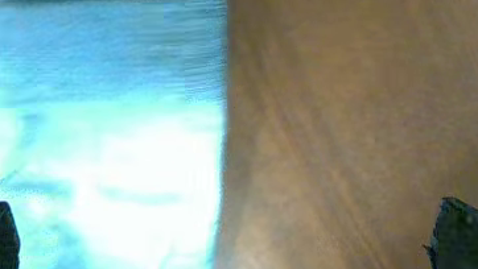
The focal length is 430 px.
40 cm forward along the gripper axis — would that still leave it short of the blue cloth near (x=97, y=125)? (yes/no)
No
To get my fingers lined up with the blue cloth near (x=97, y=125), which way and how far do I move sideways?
7.9 cm left
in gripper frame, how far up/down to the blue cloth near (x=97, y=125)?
7.1 cm down
